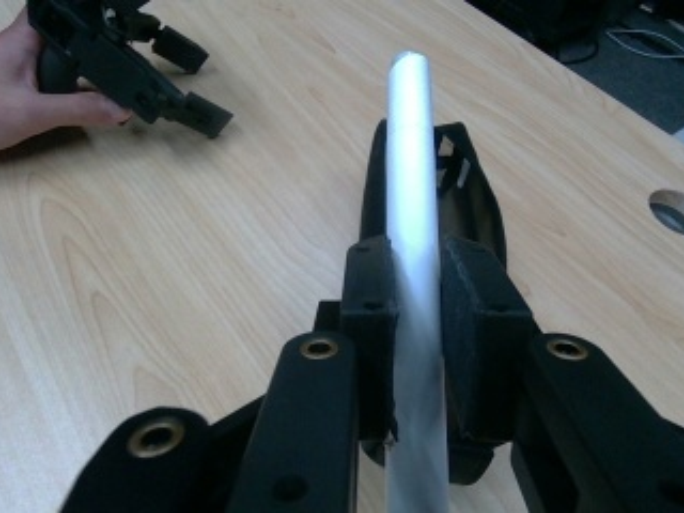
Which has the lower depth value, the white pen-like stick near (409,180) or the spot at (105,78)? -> the white pen-like stick near (409,180)
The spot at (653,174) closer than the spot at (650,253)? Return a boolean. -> false
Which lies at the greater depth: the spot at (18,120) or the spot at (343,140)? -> the spot at (343,140)
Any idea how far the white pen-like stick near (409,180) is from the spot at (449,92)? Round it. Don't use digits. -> thirty-five centimetres
